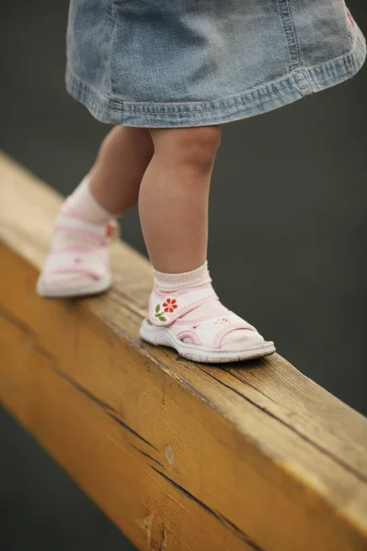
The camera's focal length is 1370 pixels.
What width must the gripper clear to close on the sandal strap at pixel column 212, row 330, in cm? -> I'd say 3.2 centimeters.
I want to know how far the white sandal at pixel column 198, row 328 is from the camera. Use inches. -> About 54.5 inches from the camera.
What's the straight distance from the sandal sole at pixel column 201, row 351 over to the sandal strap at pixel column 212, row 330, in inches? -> That's roughly 0.9 inches.
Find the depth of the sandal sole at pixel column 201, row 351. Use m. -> Close to 1.373 meters.
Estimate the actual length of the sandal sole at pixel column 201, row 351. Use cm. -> 13.6 centimeters, roughly.
